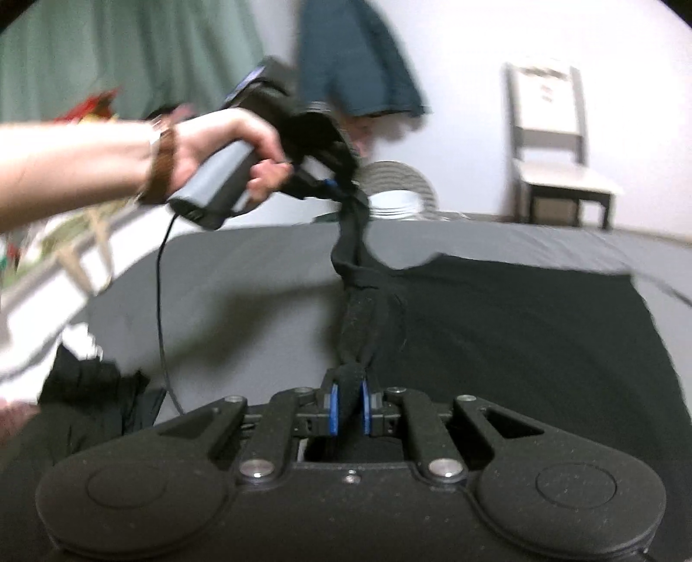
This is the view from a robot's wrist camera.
In this image, which is closer: the black shirt located at (519,328) or the grey bed cover located at (242,268)?
=> the black shirt
What distance is the blue jacket located at (355,56) from the camera at? Roughly is fine. Say it as you would aloud.
=> forty inches
Are the camera and the surface at (281,337) separated by more than 8 inches? True or false?
=> true
is the camera less than 20 inches away from the surface at (623,310)
True or false?
=> true
quick q: the surface at (148,397) farther from cam than the surface at (323,49)? True or false?
=> false
Can you tell how far the surface at (269,110) is from the camera? Roughly is fine. Say it as you would aloud.
=> ten inches
For this image, determine the depth of the surface at (129,315). Roughly is fine. Say it as you would aloud.
=> twenty-one inches
